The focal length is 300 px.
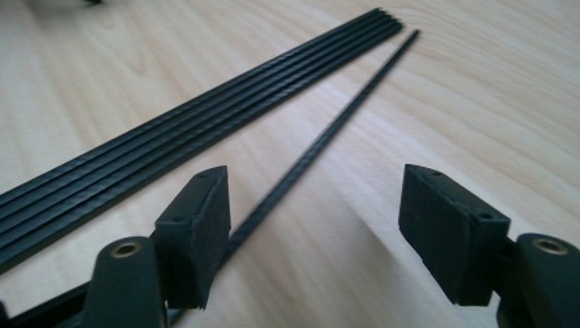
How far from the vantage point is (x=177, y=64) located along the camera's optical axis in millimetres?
163

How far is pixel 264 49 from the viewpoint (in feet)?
0.553

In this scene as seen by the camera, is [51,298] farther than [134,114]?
No

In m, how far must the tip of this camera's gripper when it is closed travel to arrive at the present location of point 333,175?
0.020

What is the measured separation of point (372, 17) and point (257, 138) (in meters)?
0.109

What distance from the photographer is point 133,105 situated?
14.9 centimetres

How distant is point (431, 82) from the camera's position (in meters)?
0.156

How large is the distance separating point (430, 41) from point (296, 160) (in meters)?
0.112

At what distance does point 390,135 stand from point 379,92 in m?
0.027

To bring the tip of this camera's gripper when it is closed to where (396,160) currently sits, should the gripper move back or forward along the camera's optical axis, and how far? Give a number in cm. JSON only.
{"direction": "forward", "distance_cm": 2.0}

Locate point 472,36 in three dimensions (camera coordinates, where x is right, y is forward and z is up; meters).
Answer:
(0.107, 0.173, 0.075)

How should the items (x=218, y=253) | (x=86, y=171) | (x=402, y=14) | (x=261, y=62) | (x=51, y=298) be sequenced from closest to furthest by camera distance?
(x=218, y=253), (x=51, y=298), (x=86, y=171), (x=261, y=62), (x=402, y=14)

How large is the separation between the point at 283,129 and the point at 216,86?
0.042 metres

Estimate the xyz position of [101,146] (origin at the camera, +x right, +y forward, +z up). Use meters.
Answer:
(-0.085, 0.134, 0.008)

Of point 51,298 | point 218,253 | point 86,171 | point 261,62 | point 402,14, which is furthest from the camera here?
point 402,14

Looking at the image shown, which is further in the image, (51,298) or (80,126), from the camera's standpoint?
(80,126)

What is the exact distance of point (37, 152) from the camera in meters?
0.136

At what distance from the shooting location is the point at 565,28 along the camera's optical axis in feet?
0.575

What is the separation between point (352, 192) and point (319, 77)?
2.59 inches

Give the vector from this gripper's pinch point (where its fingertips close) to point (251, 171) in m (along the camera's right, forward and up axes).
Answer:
(-0.026, 0.018, 0.003)

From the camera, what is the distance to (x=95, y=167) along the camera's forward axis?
5.09 inches

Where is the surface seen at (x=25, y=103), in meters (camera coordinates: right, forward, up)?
(-0.135, 0.150, 0.031)

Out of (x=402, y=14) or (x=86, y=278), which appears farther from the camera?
(x=402, y=14)

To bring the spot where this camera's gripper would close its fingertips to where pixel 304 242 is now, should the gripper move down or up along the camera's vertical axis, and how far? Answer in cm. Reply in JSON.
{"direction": "down", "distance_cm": 2.4}

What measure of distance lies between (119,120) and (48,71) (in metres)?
0.060

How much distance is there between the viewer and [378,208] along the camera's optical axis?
4.80 inches

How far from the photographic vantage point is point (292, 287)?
0.352 ft
